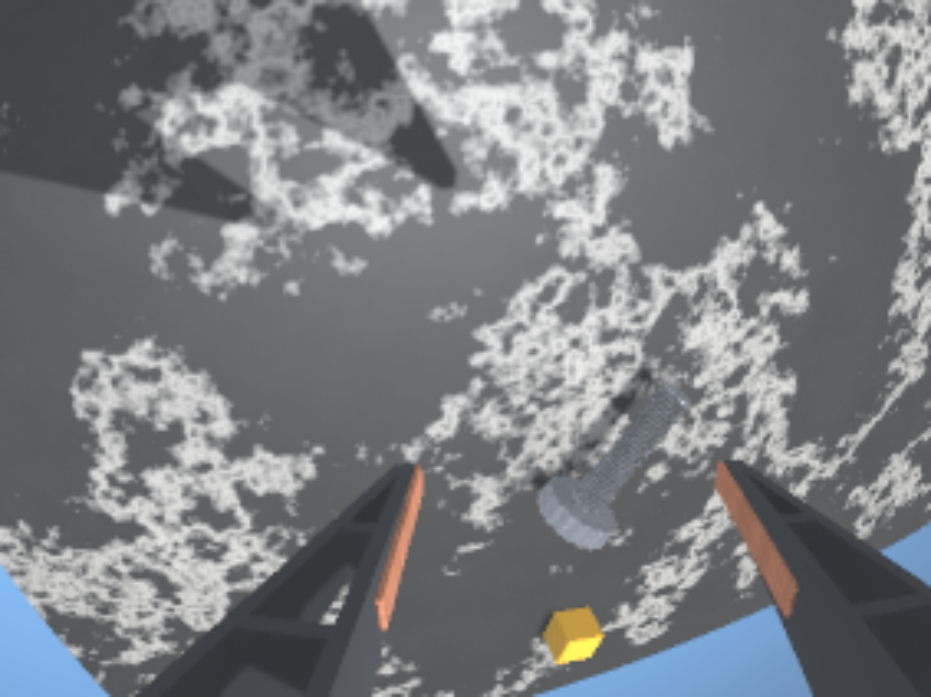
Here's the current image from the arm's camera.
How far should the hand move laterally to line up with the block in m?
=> 0.022 metres to the right, roughly.
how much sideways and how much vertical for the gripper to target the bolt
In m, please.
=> Roughly 0.020 metres to the right and 0.086 metres down.
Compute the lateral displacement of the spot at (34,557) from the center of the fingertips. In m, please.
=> Around 0.226 metres to the left.
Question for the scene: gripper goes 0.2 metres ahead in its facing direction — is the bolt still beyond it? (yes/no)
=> No
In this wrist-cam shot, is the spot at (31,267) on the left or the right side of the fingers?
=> Pretty sure it's left.
